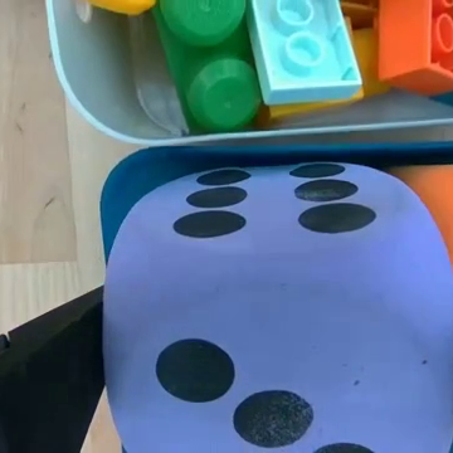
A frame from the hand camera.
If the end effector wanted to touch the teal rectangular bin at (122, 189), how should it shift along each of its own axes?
left 4.6 cm, up 2.1 cm, forward 3.5 cm
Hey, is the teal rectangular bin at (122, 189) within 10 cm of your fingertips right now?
yes
